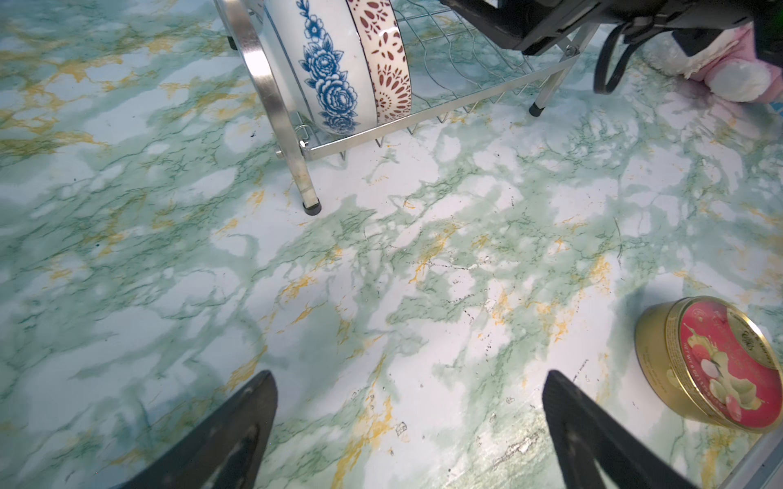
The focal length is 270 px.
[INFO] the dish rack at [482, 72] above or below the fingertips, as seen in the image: Above.
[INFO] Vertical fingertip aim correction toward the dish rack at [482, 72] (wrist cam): Up.
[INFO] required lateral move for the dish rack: Right.
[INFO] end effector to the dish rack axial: 37.7 cm.
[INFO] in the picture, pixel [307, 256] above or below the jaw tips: Above.
